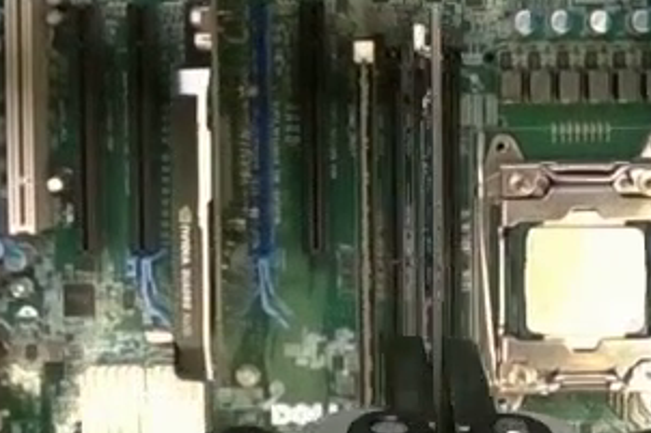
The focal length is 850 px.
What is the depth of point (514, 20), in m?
0.305
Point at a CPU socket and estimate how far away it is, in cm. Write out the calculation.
Location: (580, 246)
Edges: (585, 162), (585, 390)
Apparent span = 390 − 162 = 228 px
Actual span ≈ 8.3 cm
Depth = focal length × actual span ÷ apparent span = 850 × 8.3 ÷ 228 = 30.9 cm
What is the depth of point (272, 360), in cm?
30.9
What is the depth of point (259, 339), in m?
0.309
